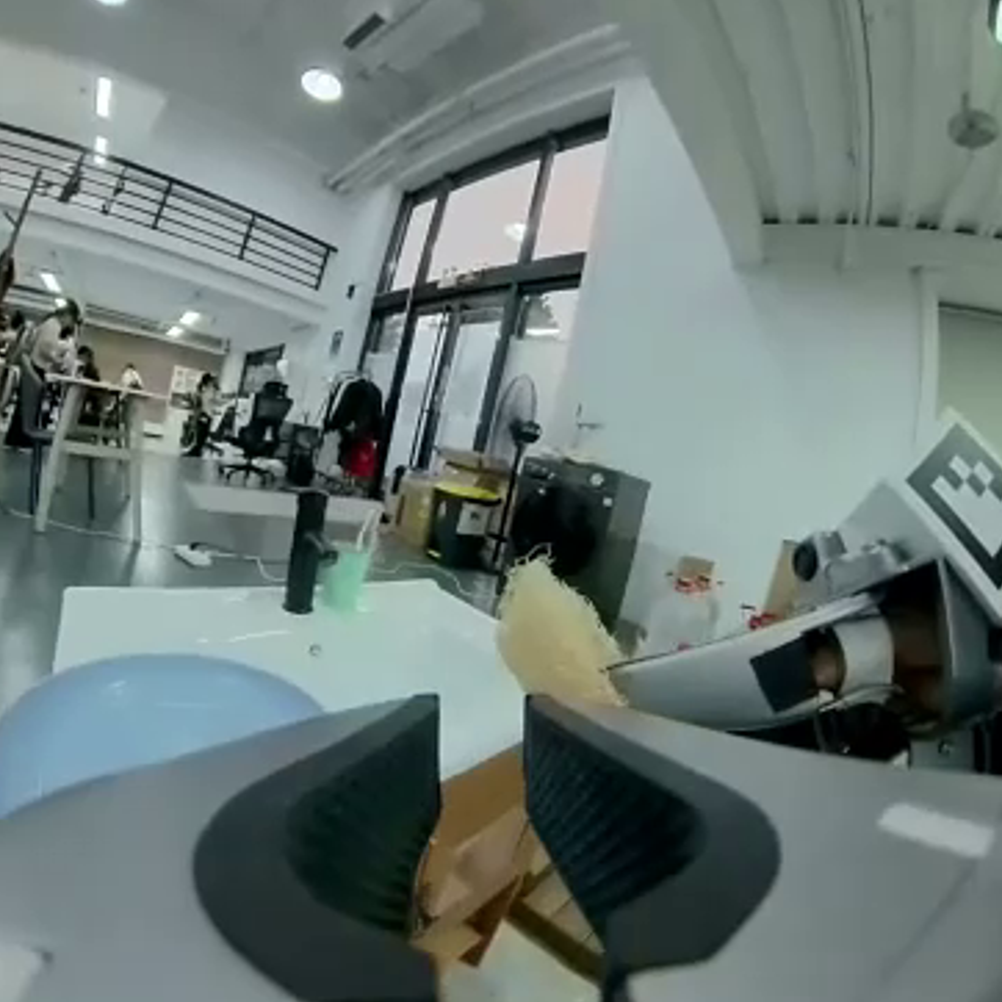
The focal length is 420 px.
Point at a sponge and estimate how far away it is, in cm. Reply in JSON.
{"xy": [554, 629], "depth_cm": 14.6}
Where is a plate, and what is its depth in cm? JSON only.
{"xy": [128, 726], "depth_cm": 24.6}
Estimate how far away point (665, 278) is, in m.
2.48
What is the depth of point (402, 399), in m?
4.65
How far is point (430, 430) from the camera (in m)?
4.34
